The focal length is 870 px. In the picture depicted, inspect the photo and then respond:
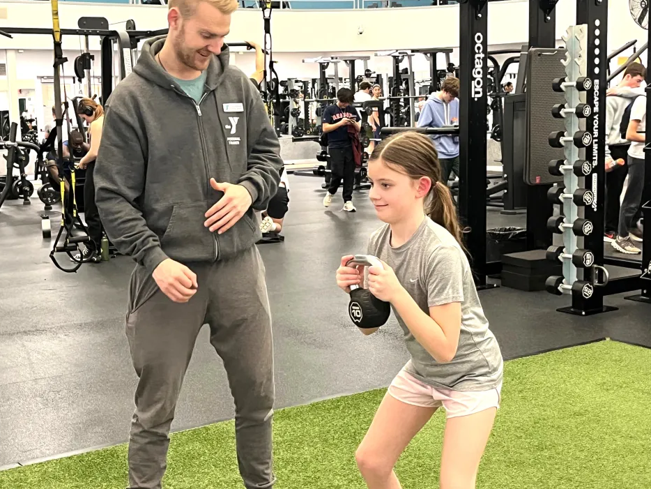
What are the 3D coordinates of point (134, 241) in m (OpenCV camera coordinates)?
(-0.50, -0.01, 2.27)

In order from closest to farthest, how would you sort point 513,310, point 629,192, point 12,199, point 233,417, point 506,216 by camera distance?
1. point 233,417
2. point 513,310
3. point 629,192
4. point 506,216
5. point 12,199

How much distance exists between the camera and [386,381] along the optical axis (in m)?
4.19

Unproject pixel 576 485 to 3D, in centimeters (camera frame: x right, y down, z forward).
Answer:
(85, 81, 297)

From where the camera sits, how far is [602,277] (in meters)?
5.50

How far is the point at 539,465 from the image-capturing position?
3.13 m

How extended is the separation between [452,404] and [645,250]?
424cm

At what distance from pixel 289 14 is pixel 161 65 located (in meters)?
17.9

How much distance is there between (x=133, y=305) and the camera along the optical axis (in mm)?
2426

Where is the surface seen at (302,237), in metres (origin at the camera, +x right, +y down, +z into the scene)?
(-0.24, -0.07, 8.90)

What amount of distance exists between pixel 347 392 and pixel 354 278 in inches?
84.8

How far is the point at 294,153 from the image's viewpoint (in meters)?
19.8

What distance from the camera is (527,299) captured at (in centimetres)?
595

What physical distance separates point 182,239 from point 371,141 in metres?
11.9

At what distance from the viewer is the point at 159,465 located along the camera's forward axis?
7.99 ft

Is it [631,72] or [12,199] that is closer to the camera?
[631,72]

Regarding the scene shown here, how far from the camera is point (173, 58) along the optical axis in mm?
2311

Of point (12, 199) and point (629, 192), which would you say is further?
point (12, 199)

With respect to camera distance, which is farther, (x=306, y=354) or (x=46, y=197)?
(x=46, y=197)

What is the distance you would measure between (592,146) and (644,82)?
8.62 feet

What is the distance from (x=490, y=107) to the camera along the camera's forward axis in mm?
10759

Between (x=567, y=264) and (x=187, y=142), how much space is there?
3.76m

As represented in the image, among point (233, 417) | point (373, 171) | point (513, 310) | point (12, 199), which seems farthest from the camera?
point (12, 199)
